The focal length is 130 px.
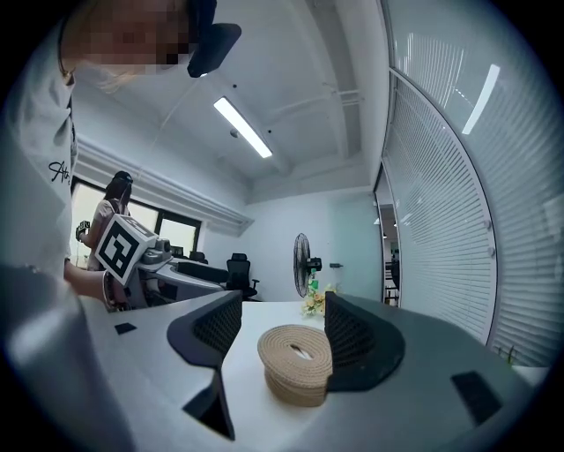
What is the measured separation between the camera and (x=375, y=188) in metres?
1.998

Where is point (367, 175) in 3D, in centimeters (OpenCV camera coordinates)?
(171.3, -105.0, 232.7)

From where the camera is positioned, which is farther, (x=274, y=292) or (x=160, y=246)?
(x=274, y=292)

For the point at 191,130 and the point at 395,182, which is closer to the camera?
the point at 395,182

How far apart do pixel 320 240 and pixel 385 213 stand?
1290 mm

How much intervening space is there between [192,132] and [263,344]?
333.1 cm

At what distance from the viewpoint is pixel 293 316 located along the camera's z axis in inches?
23.87

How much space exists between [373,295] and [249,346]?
2277 mm

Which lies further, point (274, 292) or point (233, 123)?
point (274, 292)

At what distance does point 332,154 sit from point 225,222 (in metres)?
3.058

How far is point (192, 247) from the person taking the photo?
257.4 cm

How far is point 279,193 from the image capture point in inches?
124.96

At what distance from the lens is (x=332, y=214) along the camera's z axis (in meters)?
2.431

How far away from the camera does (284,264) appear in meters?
2.662

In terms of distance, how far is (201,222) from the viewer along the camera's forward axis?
2751mm

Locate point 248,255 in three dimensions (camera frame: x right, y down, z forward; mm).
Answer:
(-846, 700, 3152)

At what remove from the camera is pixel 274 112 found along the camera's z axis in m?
1.877
